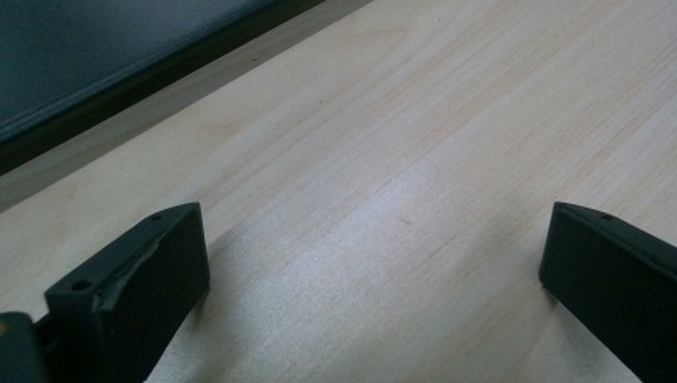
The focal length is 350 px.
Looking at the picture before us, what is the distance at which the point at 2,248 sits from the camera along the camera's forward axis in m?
0.110

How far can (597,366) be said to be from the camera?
8.6 cm

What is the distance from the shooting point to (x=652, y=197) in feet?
0.371

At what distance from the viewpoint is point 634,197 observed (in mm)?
113

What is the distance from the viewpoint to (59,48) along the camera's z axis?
0.118 m
